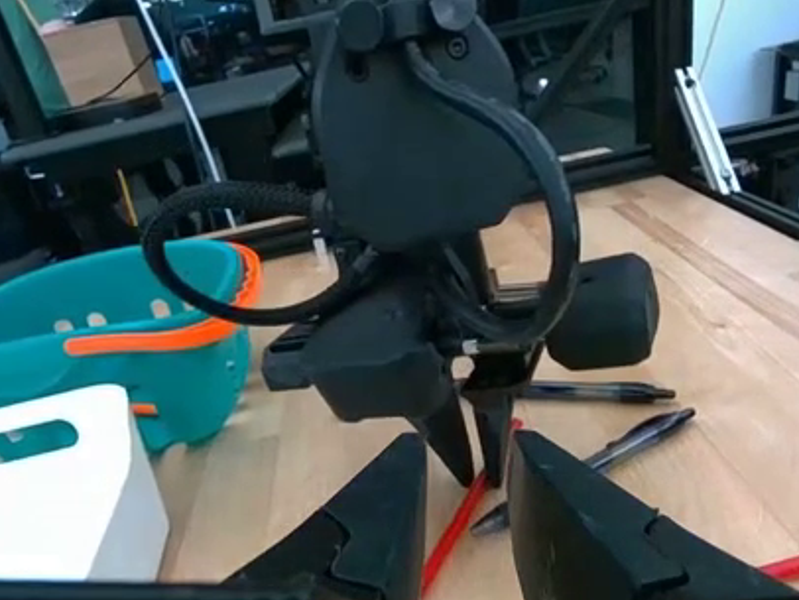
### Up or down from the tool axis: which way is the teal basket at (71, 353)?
It's down.

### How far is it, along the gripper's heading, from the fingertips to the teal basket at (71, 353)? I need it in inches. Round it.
9in along the approach axis.

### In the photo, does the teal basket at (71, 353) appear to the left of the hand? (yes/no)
yes

